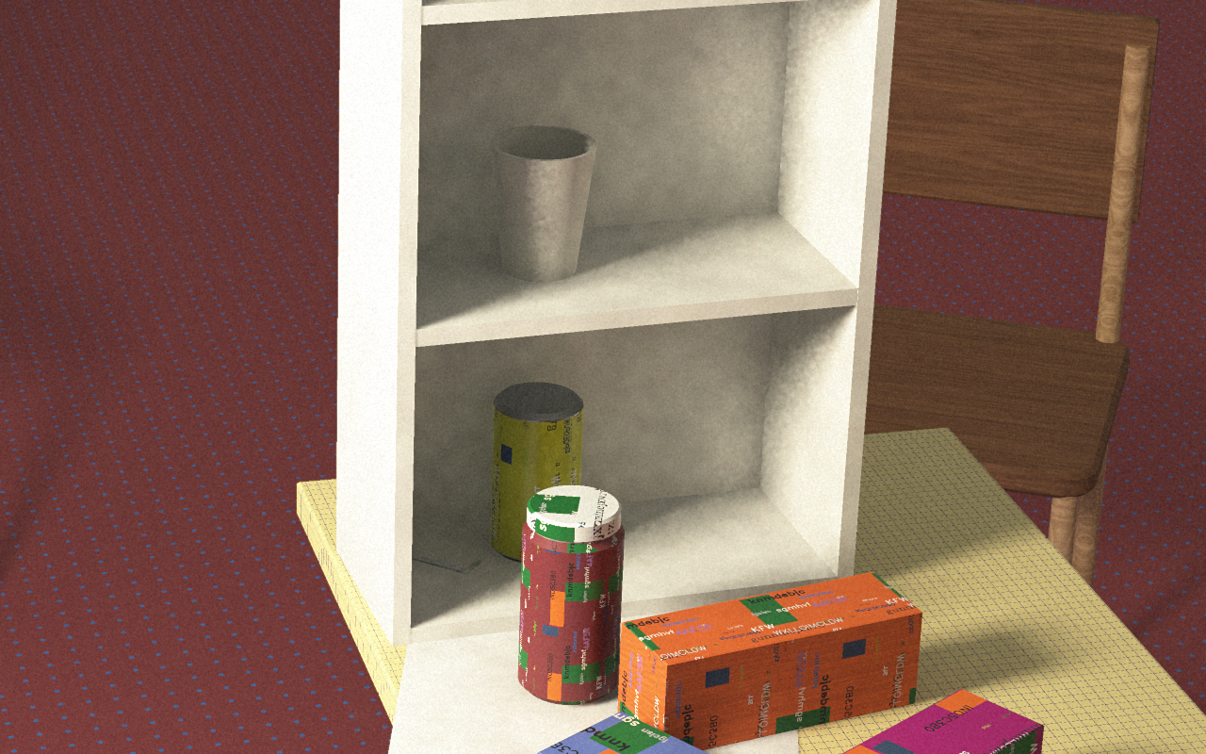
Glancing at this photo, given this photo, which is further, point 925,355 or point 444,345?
point 925,355

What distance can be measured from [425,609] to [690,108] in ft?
1.368

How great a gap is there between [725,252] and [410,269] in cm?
28.3

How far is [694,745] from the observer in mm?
2277

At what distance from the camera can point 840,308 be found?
8.026 ft

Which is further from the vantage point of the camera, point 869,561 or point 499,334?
point 869,561

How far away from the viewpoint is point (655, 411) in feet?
8.473

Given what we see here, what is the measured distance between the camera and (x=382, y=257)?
2327mm

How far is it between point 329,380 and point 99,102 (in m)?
1.293

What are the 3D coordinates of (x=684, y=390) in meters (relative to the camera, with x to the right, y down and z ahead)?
(0.062, 0.010, 2.584)

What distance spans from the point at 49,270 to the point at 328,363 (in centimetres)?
56.3

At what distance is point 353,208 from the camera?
239.0 centimetres

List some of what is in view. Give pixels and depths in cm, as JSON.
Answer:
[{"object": "cup", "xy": [541, 199], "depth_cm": 236.6}, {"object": "box", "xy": [772, 662], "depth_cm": 228.1}]

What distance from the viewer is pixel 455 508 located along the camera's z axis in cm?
255.9

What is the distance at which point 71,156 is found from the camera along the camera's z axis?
5.727 m

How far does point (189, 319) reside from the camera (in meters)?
5.095

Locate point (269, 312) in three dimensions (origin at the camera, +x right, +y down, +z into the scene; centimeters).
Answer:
(-50.6, -9.8, 513.1)
